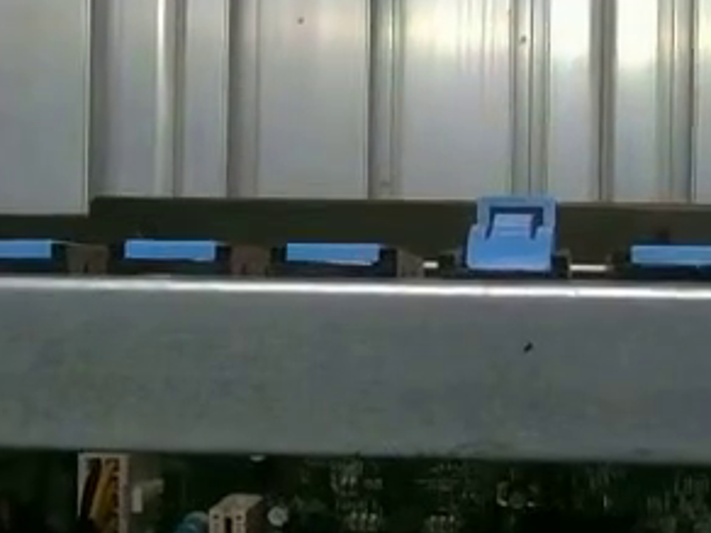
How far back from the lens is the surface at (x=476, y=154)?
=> 0.261 meters.
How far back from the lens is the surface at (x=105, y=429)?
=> 0.099 meters.
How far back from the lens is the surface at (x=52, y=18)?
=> 0.287 meters.
